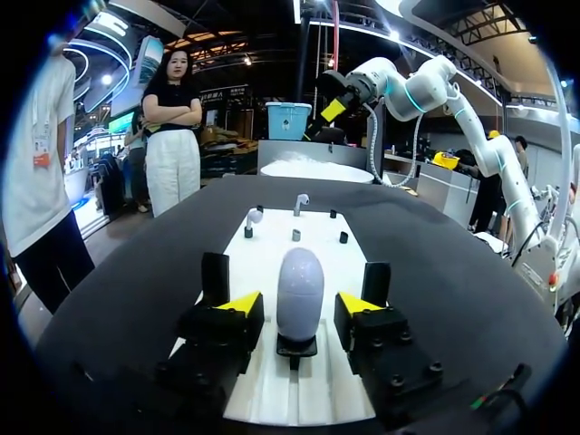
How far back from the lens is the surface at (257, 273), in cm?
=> around 16.6 cm
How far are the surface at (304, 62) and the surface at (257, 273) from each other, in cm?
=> around 291.1 cm
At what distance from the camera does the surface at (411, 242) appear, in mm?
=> around 255 mm
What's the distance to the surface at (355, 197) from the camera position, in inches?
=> around 18.8 in
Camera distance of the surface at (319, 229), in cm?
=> around 26.4 cm
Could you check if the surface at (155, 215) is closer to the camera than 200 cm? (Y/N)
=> Y
